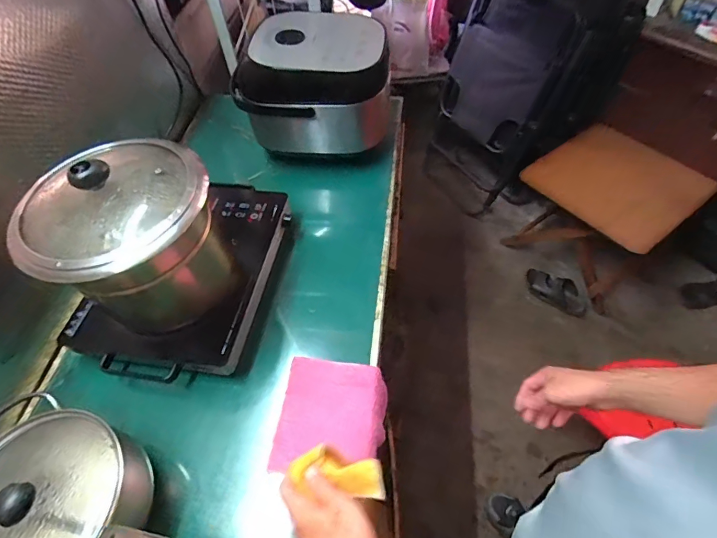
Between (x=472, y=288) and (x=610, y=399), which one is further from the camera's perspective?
(x=472, y=288)

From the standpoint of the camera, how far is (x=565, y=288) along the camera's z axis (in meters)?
1.740

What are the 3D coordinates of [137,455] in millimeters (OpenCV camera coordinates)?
(-321, 270, 584)

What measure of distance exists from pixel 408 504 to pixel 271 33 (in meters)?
1.433

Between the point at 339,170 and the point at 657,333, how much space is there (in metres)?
1.484

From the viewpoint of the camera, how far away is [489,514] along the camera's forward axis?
123.3cm

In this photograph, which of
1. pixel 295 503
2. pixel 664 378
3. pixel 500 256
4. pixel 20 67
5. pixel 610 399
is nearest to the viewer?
pixel 295 503

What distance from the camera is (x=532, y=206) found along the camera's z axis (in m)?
2.116

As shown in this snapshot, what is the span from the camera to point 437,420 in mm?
1503

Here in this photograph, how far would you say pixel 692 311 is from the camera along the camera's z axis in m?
1.678

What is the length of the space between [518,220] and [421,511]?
143.5cm

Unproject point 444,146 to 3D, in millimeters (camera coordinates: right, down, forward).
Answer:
(458, -649, 2133)

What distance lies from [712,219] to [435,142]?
122.7 centimetres

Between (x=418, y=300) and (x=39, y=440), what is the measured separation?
1.327m

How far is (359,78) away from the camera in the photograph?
0.863 meters

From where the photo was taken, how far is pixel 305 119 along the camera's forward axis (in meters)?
0.905

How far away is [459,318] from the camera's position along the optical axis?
1.673m

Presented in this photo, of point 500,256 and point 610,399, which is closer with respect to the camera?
point 610,399

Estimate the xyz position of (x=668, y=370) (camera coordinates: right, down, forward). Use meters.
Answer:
(0.376, 0.123, 0.487)

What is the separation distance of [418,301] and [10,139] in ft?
4.407

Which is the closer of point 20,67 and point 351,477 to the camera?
point 351,477

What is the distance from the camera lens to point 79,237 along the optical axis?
1.679 feet

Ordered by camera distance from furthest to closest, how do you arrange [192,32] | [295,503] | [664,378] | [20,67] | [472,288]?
1. [472,288]
2. [192,32]
3. [20,67]
4. [664,378]
5. [295,503]
